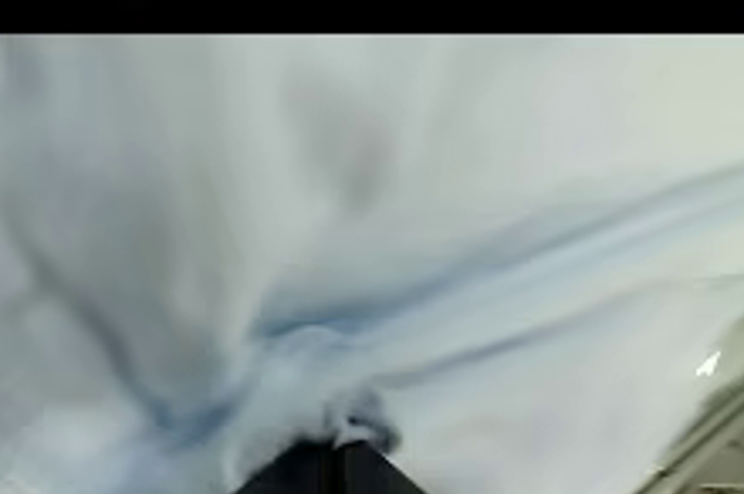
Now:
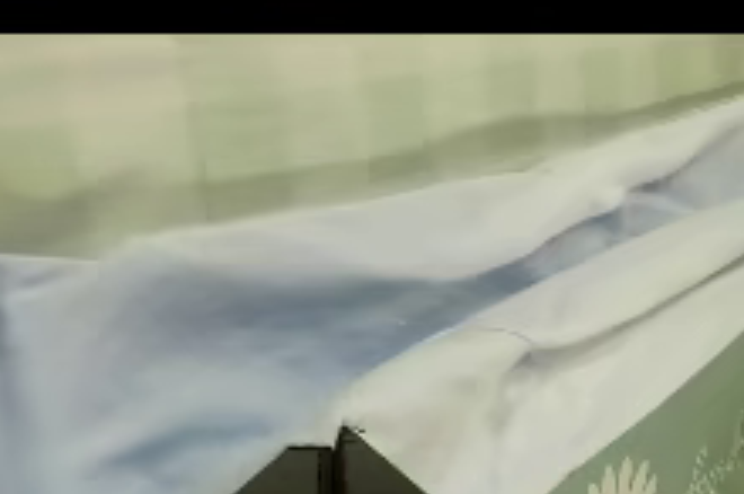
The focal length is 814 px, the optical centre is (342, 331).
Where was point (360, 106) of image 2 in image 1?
out of view
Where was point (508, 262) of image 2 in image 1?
out of view
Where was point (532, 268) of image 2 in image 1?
out of view
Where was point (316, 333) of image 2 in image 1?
out of view
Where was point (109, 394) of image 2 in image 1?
out of view
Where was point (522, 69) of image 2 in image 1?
out of view
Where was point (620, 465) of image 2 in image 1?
out of view
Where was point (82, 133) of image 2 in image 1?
out of view
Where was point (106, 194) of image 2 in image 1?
out of view
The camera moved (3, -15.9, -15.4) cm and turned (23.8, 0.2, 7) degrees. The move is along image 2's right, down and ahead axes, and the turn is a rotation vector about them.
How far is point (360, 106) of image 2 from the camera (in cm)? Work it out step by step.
Match in image 1: out of view, so can't triangulate
Depth by eye ~ 31.3 cm
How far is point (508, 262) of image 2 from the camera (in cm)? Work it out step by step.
Match in image 1: out of view, so can't triangulate
Depth by eye ~ 38.5 cm
